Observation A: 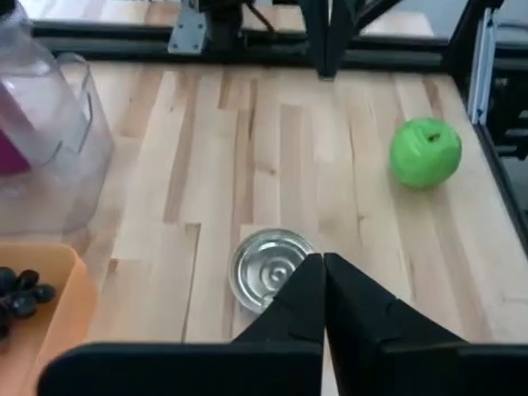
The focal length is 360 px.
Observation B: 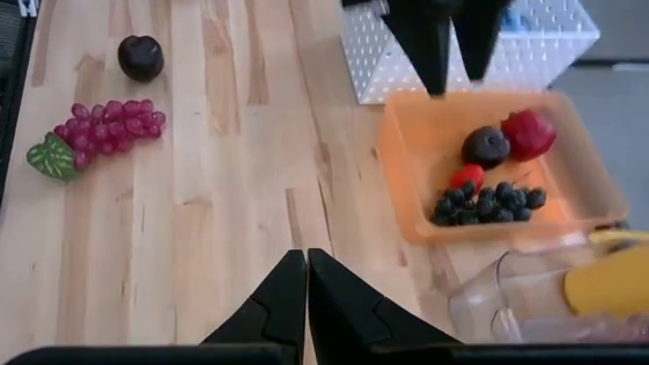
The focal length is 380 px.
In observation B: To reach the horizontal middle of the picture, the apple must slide left.
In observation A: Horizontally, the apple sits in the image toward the right.
